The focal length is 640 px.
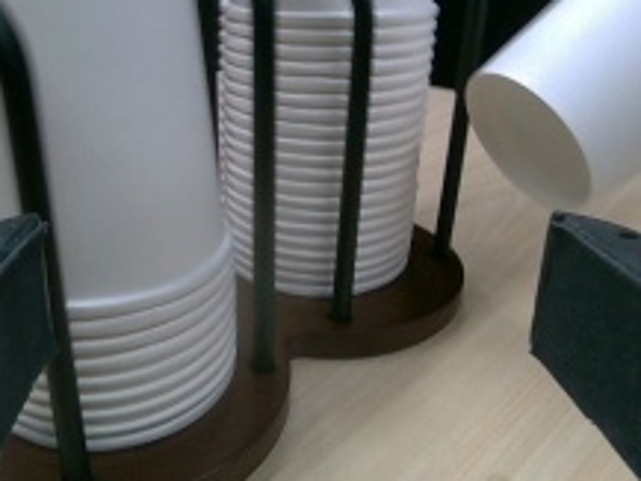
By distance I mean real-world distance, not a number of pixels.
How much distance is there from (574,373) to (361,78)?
0.115 metres

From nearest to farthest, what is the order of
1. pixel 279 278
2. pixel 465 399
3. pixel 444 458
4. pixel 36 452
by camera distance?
pixel 36 452 < pixel 444 458 < pixel 465 399 < pixel 279 278

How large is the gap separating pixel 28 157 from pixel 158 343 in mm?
62

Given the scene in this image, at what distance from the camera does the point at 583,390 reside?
0.090 meters

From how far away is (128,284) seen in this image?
0.148 m

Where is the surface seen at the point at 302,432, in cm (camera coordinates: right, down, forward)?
(-0.6, 5.7, 19.3)

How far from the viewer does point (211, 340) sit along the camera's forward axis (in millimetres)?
172

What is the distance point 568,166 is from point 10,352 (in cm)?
17.5

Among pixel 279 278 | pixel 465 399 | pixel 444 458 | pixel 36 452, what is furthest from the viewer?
pixel 279 278

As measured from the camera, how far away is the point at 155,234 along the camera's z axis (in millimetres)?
148

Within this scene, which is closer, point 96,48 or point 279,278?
point 96,48

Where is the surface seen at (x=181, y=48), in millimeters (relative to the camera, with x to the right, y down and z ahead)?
(-33, -45, 145)

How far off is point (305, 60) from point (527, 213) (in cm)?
18.8

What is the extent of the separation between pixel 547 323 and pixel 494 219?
246mm

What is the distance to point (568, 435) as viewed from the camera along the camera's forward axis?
201 mm

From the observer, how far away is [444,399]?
0.690 ft

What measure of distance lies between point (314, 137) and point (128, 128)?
0.276 feet

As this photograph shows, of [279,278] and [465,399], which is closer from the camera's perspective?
[465,399]

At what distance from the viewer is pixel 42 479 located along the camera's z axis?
0.500 feet

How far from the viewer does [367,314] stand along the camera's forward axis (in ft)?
0.753

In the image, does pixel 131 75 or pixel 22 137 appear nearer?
pixel 22 137

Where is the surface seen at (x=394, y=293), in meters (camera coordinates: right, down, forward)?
(0.026, 0.019, 0.244)

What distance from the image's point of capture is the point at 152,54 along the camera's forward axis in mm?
137
